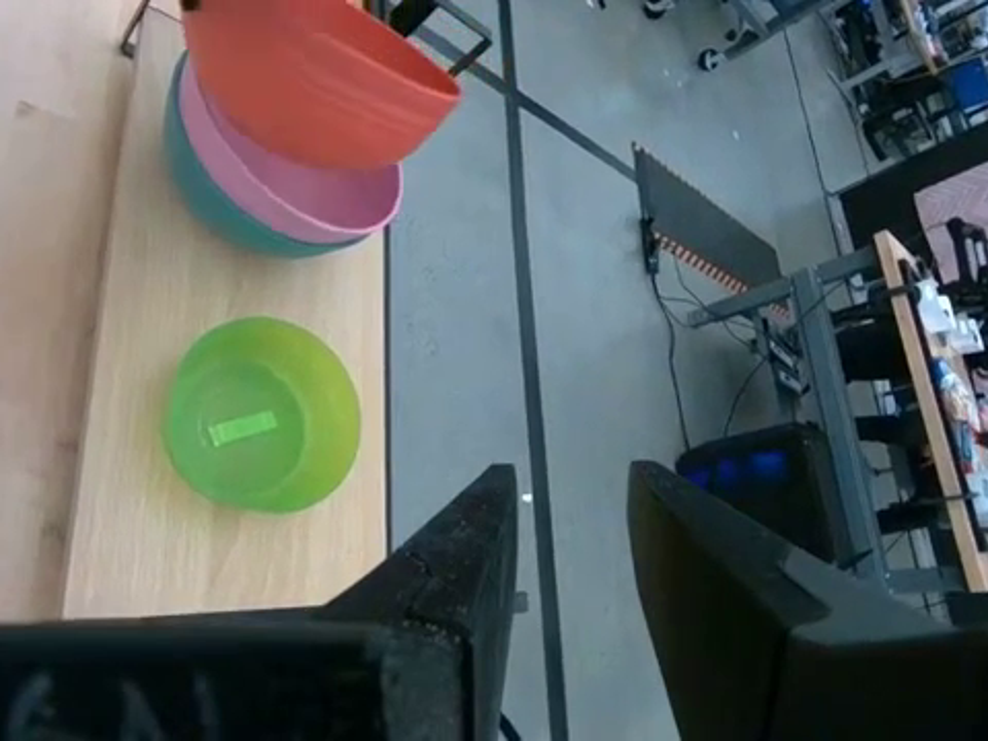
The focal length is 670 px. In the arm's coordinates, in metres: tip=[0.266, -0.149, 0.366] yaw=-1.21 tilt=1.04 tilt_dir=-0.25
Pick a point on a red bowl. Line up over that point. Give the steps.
Red bowl: pixel (320, 81)
Going straight down, the gripper lands at: (31, 614)
Error right in the image ≈ 0.019 m
Error up in the image ≈ 0.240 m
Image right, in the arm's axes = (cos(yaw), sin(yaw)) = (cos(-1.21), sin(-1.21)) = (0.353, -0.936)
Image up, in the arm's axes = (-sin(yaw), cos(yaw)) = (0.936, 0.353)
Move = error right × image right + error up × image up = 0.019 × (0.353, -0.936) + 0.240 × (0.936, 0.353) = (0.231, 0.067) m
New position = tip + move = (0.266, -0.149) + (0.231, 0.067) = (0.497, -0.082) m
Length of the move = √(0.231² + 0.067²) = 0.241 m
Lined up already (within 0.02 m)? 0.241 ≥ 0.02, so no
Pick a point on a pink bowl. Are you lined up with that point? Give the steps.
Pink bowl: pixel (301, 188)
Going straight down, the gripper lands at: (31, 614)
Error right in the image ≈ 0.053 m
Error up in the image ≈ 0.240 m
Image right, in the arm's axes = (cos(yaw), sin(yaw)) = (cos(-1.21), sin(-1.21)) = (0.353, -0.936)
Image up, in the arm's axes = (-sin(yaw), cos(yaw)) = (0.936, 0.353)
Move = error right × image right + error up × image up = 0.053 × (0.353, -0.936) + 0.240 × (0.936, 0.353) = (0.243, 0.035) m
New position = tip + move = (0.266, -0.149) + (0.243, 0.035) = (0.509, -0.114) m
Length of the move = √(0.243² + 0.035²) = 0.246 m
Lined up (within 0.02 m)? 0.246 ≥ 0.02, so no
